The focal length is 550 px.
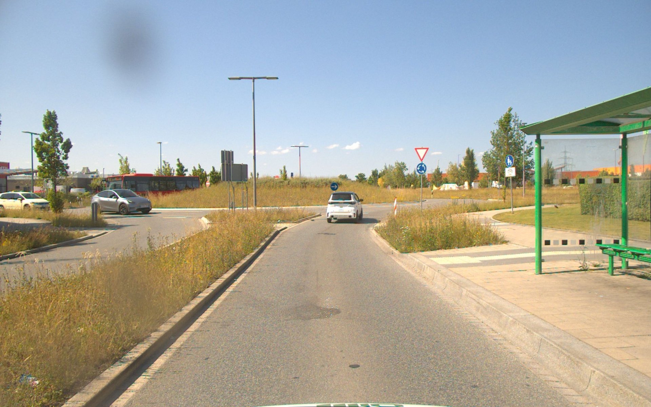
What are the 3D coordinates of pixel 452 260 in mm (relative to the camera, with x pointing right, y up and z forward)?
(2599, -1236, 11711)

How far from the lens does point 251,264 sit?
12794 millimetres

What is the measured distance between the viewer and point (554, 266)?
8854 mm

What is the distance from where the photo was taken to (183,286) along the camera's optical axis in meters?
7.59

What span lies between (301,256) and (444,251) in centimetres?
366

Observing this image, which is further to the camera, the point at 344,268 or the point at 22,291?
the point at 344,268

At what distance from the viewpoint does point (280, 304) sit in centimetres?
800

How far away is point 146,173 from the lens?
57.5m

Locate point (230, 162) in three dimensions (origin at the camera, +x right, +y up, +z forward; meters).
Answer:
(-5.31, 1.91, 29.09)

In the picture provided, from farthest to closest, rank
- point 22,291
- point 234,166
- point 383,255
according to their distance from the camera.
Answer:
point 234,166 → point 383,255 → point 22,291

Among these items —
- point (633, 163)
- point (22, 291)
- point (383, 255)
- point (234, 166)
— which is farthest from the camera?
point (234, 166)

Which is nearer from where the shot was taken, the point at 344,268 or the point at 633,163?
the point at 633,163

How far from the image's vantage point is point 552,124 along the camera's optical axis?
8.51 m

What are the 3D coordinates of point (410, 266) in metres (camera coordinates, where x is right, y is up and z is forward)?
(1.83, -1.44, 12.61)

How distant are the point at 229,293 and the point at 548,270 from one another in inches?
218

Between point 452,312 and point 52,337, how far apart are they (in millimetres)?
4925

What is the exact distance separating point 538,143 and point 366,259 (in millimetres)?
5658

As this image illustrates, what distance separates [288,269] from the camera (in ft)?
39.0

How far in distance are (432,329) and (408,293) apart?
244 cm

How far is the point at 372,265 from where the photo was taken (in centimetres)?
1278

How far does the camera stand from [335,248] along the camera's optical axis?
659 inches

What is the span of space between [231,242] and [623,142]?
8443 mm
